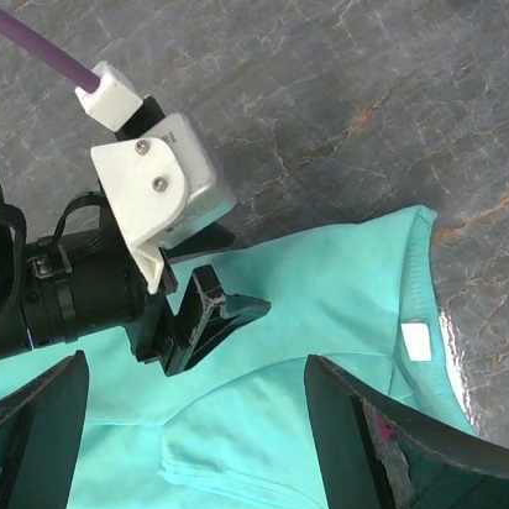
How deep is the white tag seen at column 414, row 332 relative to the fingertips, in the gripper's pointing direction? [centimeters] About 11.0 centimeters.
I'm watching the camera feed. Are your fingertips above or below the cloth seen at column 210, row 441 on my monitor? Above.
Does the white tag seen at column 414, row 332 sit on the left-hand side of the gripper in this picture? No.
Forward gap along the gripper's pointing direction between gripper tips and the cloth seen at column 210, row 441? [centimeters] About 7.5 centimeters.
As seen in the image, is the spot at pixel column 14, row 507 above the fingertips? No.
